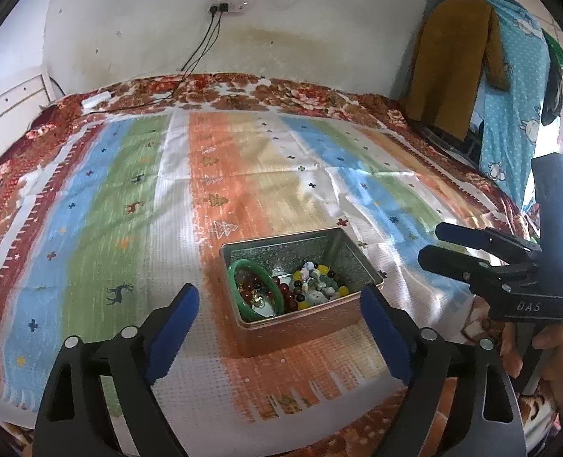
Is the separation between the floral blanket at (238, 92) and the camera under 20 in? True or false?
false
camera to point (349, 62) distance pls
40.3 in
How far is the floral blanket at (238, 92) away from the open pink metal tin at (300, 326)?
38.9 in
which one is more distant the striped cloth at (126, 212) or the open pink metal tin at (300, 326)
the striped cloth
From where this photo was taken, how far away is point (354, 394)?
6.6 in
Point (320, 361) closer than 10 in to the lens? True or false?
true
Need depth of point (473, 246) from the camera.
6.5 in
How far back from the lens is point (141, 144)?
18.3 in
